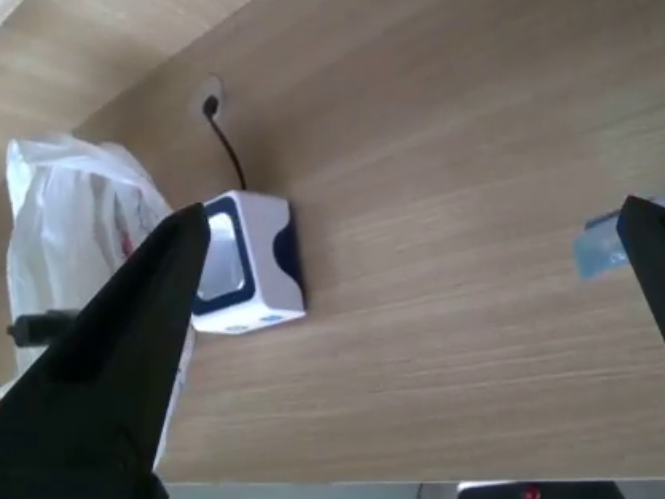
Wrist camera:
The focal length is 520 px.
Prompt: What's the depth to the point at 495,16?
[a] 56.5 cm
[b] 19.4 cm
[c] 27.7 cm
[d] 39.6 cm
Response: d

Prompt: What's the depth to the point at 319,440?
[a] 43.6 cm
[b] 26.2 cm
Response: a

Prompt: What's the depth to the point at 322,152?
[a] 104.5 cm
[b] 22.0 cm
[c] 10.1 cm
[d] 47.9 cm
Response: d

